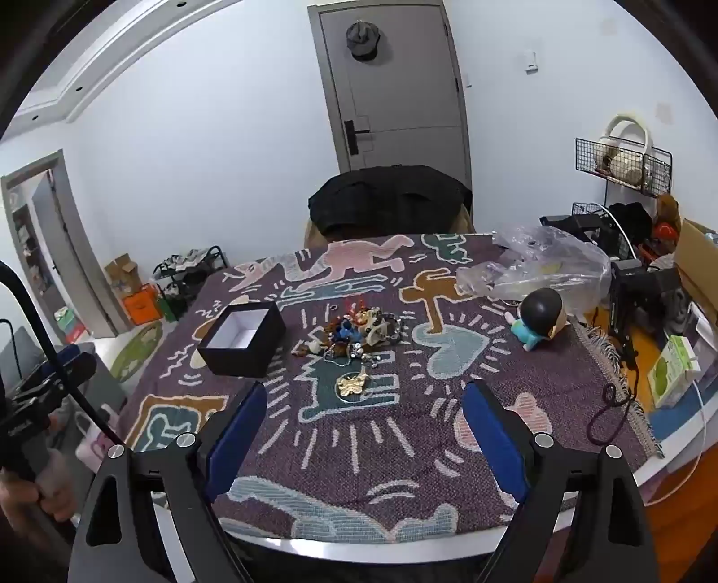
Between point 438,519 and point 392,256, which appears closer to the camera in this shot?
point 438,519

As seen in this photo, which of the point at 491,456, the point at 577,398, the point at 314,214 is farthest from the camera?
the point at 314,214

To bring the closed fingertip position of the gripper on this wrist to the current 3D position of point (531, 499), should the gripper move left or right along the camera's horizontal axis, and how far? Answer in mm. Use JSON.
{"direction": "right", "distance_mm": 41}

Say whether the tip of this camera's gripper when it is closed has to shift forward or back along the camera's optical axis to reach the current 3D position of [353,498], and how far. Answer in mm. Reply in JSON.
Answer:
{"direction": "forward", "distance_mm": 97}

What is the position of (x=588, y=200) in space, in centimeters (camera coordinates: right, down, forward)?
(75.3, -36.2, 64.0)

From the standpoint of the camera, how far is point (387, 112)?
55.92 inches

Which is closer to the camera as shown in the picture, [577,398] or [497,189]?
[577,398]

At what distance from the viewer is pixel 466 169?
5.407 feet

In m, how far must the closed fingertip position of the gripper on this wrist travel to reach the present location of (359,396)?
0.22

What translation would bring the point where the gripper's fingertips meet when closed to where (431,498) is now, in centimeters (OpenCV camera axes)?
(6.4, 14.5, 8.5)

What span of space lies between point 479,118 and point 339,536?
72.89 inches

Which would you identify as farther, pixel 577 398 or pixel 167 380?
pixel 167 380

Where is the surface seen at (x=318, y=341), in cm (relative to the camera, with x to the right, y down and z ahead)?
(-6.6, 4.9, 40.3)

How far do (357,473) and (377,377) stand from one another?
135 millimetres

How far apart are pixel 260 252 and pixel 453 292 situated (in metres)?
1.81

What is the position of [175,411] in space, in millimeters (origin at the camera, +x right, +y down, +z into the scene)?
(-295, 161, 340)

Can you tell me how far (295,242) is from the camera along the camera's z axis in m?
1.94

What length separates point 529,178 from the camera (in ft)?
3.21

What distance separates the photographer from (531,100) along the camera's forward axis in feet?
2.38

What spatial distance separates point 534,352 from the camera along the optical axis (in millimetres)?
328

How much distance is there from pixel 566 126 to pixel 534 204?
435mm

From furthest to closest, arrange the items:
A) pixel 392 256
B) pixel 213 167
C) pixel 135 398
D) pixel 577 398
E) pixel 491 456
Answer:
pixel 213 167 → pixel 392 256 → pixel 135 398 → pixel 577 398 → pixel 491 456

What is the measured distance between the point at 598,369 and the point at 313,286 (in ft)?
1.78

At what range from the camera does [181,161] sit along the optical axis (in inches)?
58.51

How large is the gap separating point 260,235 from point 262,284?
144.2 cm

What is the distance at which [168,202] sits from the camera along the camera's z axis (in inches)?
65.05

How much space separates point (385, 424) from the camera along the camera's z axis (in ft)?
0.97
